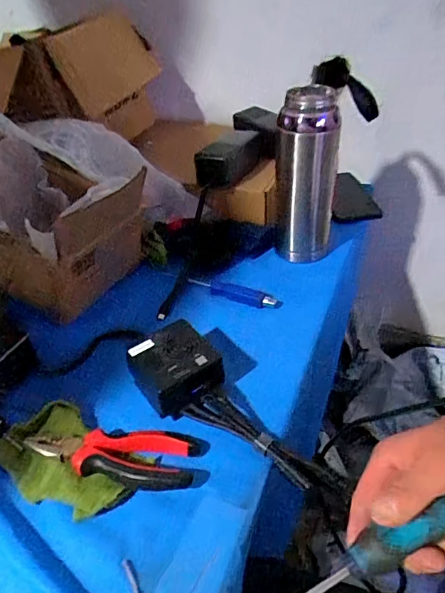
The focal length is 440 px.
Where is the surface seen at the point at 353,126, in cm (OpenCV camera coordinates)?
(20.1, -26.1, 67.8)

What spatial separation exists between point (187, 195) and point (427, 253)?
489mm

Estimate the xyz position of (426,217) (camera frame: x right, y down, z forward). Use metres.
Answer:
(0.363, -0.141, 0.787)

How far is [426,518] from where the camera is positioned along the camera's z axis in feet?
0.950

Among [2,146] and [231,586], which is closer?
[231,586]

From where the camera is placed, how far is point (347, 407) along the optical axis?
0.939 meters

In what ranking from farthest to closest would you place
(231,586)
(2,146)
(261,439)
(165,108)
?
(165,108), (2,146), (261,439), (231,586)

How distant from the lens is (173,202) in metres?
0.651

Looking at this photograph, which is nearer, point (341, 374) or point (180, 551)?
point (180, 551)

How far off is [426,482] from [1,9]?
1100 millimetres

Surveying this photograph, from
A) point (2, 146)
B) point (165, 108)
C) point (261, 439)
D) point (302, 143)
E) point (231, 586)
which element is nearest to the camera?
point (231, 586)

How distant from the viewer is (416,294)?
912 millimetres

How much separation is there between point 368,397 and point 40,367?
27.45 inches

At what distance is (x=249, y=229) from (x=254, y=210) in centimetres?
3.3

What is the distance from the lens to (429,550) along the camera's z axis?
0.942 feet

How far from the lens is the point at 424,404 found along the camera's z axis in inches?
36.31

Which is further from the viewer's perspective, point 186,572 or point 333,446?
point 333,446

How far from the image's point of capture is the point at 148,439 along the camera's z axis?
405 millimetres

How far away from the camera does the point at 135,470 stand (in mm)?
371

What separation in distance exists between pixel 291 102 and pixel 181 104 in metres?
0.441

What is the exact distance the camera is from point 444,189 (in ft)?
2.475

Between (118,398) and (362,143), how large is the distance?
57.8 centimetres

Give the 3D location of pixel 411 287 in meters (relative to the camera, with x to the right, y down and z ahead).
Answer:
(0.388, -0.018, 0.905)
